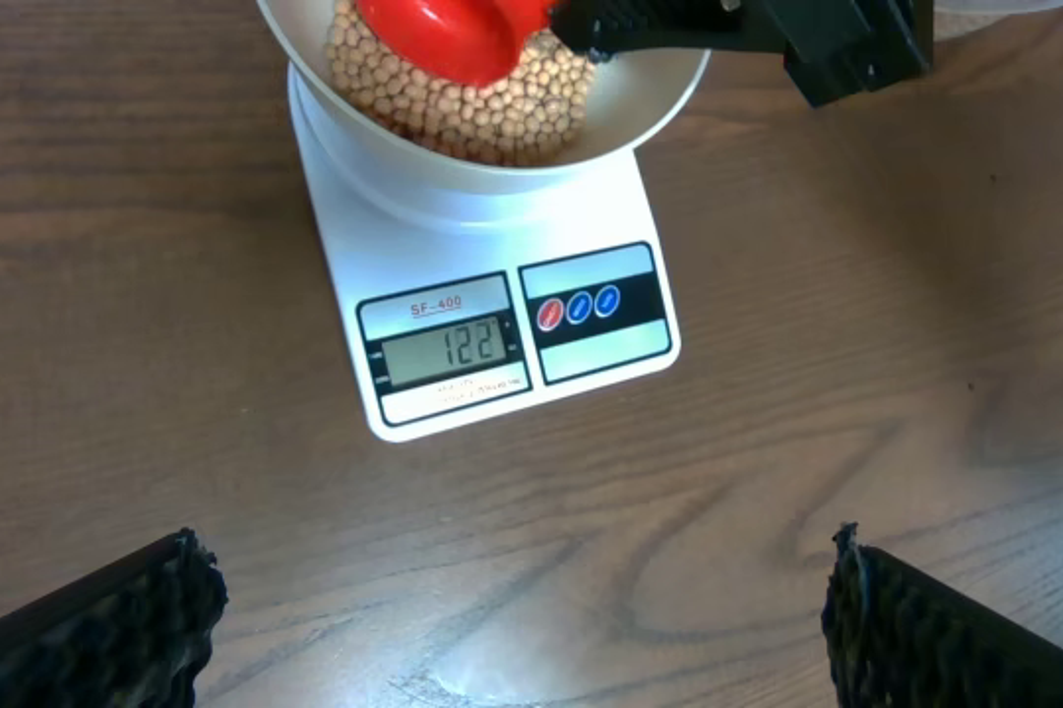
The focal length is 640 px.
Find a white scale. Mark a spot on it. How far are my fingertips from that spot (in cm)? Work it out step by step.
Where the fingertips would meet: at (522, 581), depth ≈ 9.5 cm
White scale: at (508, 313), depth ≈ 28.6 cm
Forward = object depth − fingertip depth = 28.6 − 9.5 = 19.1 cm
Right of the fingertips ≈ -0.8 cm
Down from the fingertips ≈ -5.2 cm
Distance = √(forward² + right² + down²) = √(19.1² + (-0.8)² + (-5.2)²) = 19.8 cm
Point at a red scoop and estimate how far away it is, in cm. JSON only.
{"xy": [459, 38], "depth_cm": 23.7}
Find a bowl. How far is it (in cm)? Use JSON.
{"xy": [648, 79], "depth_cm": 25.0}
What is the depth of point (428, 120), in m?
0.258
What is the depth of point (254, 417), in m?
0.270
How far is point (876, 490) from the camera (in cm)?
34.6
